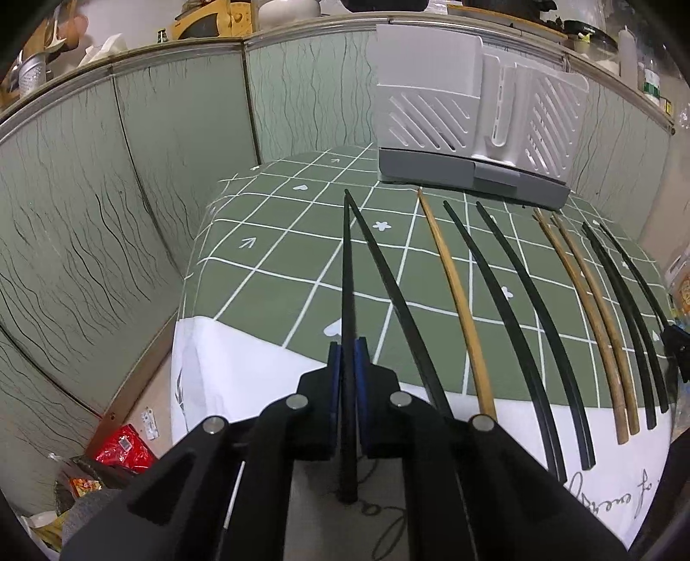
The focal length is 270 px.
Operator: the depth at the black chopstick seen at (x=347, y=268) (cm)? No need to be exact.
Robot: 18
Operator: farther from camera: the white utensil holder seen at (x=470, y=112) or the spot at pixel (x=149, y=313)?
Robot: spot at pixel (x=149, y=313)
Operator: Between the spot at pixel (x=339, y=269) and the spot at pixel (x=430, y=220), what's closest to the camera?
Robot: spot at pixel (x=339, y=269)
Operator: How do the spot at pixel (x=443, y=78) and the spot at pixel (x=264, y=499) compare, which is closer to the camera?
Robot: spot at pixel (x=264, y=499)
Operator: Where along the depth axis is the green checked tablecloth seen at (x=276, y=242), counting from the camera (cm)? No need to be exact.
Robot: 20
Operator: what is distance of the spot at pixel (x=361, y=209) to the camera
Give it in cm. No need to be exact.
Robot: 23
Operator: Based on this photo, what's the distance between the spot at pixel (x=339, y=269) and the white utensil holder seen at (x=470, y=112) (cm)? No need to be exact.
Robot: 21
Operator: i need the depth for the spot at pixel (x=567, y=289)
Give it in cm. No need to be exact.
Robot: 15
